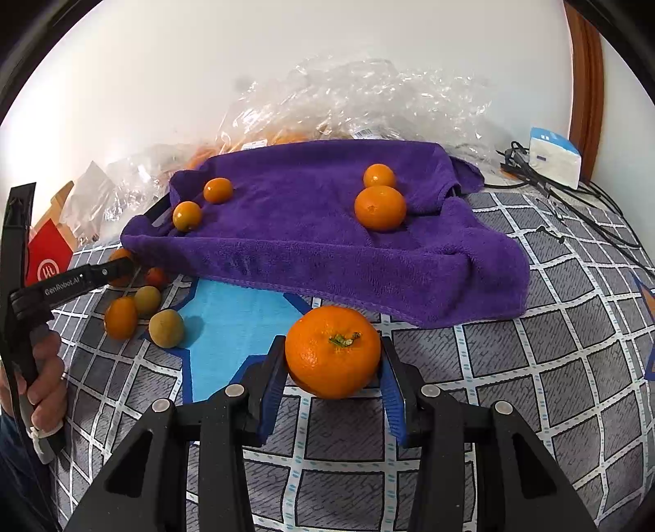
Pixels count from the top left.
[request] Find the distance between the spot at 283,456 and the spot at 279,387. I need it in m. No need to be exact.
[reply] approx. 0.04 metres
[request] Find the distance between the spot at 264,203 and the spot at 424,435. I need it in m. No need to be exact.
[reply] approx. 0.25 metres
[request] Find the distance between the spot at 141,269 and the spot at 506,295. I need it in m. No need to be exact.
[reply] approx. 0.33 metres
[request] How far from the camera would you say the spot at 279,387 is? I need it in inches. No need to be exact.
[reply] approx. 4 inches
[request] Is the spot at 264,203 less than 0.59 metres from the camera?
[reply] yes
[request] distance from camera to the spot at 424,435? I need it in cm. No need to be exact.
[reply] approx. 6 centimetres
